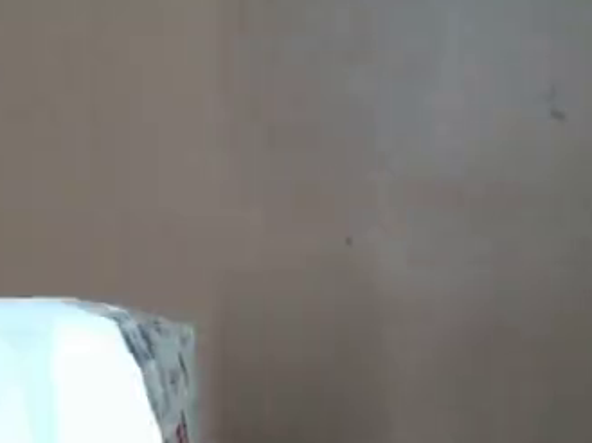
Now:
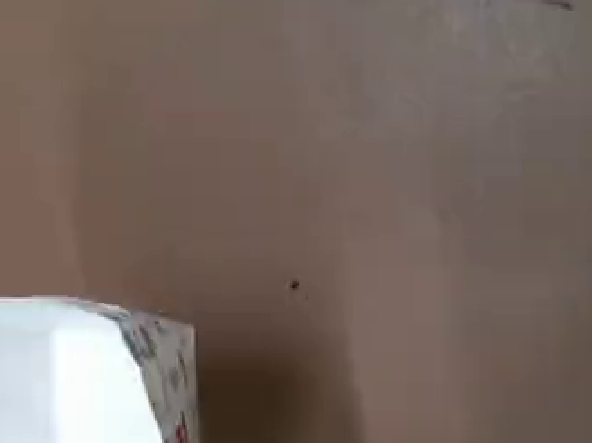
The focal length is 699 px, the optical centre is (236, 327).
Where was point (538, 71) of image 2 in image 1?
[541, 152]
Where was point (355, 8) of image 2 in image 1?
[442, 79]
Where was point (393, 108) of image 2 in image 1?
[449, 149]
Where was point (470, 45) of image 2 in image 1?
[506, 125]
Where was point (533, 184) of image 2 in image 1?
[521, 217]
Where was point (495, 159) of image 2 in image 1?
[503, 197]
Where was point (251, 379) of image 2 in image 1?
[308, 298]
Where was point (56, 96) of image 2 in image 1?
[209, 69]
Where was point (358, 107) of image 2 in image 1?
[428, 141]
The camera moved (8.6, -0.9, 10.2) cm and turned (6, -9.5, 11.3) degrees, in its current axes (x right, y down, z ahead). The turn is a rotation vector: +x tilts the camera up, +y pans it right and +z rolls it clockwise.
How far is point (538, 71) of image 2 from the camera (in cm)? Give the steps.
Same point in image 1: (541, 152)
Lens distortion: small
Without the rotation = (541, 152) rotated by (-6, 9.5, -11.3) degrees = (643, 145)
Parallax in x = 643 - 538 = 105 px
Pixels from centre = 643 - 236 = 407 px
Depth = (focal length × move right - pixels from centre × move ahead) / parallax = (699 × 8.6 - 407 × 10.2) / 105 = (6011.4 - 4151.4) / 105 = 1860 / 105 = 17.7 cm
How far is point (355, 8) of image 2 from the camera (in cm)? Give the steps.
Same point in image 1: (442, 79)
Lens distortion: small
Without the rotation = (442, 79) rotated by (-6, 9.5, -11.3) degrees = (517, 99)
Parallax in x = 517 - 355 = 162 px
Pixels from centre = 517 - 236 = 281 px
Depth = (focal length × move right - pixels from centre × move ahead) / parallax = (699 × 8.6 - 281 × 10.2) / 162 = (6011.4 - 2866.2) / 162 = 3145.2 / 162 = 19.4 cm
